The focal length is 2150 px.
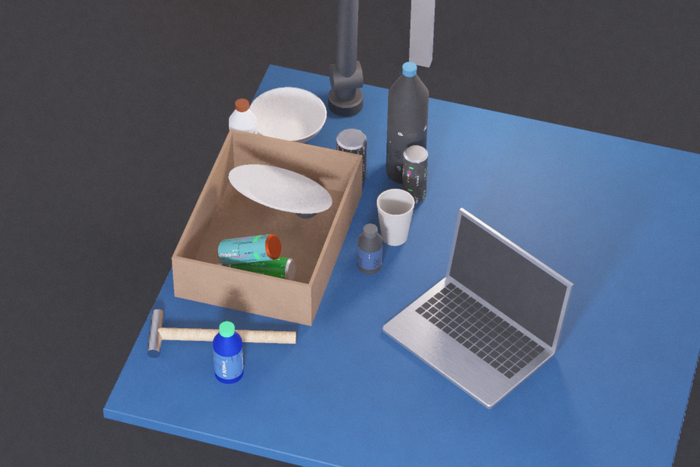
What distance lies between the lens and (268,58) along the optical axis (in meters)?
6.015

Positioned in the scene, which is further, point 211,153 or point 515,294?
point 211,153

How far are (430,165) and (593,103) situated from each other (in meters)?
1.202

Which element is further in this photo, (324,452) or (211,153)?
(211,153)

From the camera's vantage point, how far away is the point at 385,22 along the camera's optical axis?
20.084ft

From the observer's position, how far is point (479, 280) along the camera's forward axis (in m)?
4.502

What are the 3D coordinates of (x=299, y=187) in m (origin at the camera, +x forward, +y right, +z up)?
(4.677, -0.110, 0.101)

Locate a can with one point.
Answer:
(249,249)

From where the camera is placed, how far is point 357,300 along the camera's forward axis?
454.0 centimetres

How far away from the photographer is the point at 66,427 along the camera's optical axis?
511.2cm

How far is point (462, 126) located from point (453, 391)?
0.778 metres

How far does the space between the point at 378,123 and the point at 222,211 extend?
0.447m

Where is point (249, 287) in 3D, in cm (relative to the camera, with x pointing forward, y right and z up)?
(445.6, -20.7, -11.2)

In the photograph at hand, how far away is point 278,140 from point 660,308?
35.41 inches

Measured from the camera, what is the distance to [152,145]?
577.1 cm

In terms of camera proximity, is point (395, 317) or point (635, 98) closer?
point (395, 317)

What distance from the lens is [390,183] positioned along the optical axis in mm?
4779

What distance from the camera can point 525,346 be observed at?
4.440 meters
